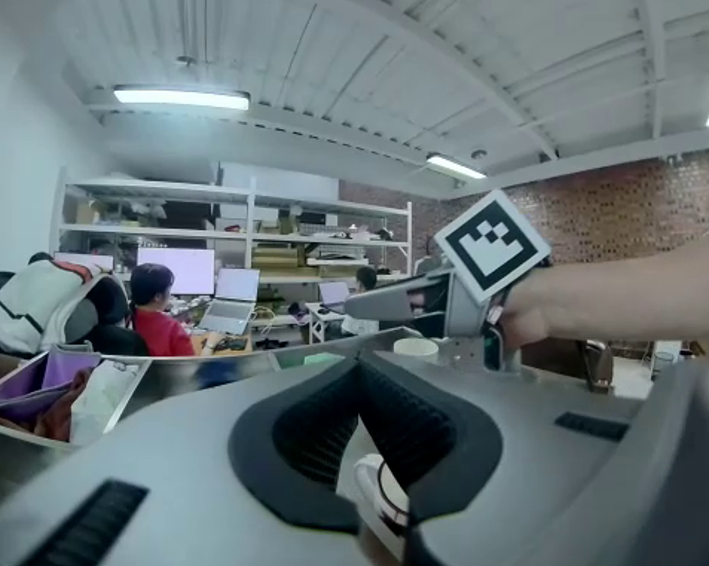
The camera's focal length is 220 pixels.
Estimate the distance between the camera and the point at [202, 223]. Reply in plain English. I'd say 10.5 feet.
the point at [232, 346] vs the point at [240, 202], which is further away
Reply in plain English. The point at [240, 202] is more distant.
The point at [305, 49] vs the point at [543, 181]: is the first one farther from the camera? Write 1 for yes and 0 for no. 0
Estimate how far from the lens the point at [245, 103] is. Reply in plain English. 4.3 feet or so.
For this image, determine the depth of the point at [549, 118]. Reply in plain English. 5.2 feet or so.
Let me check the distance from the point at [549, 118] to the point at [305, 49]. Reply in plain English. About 8.5 feet apart.
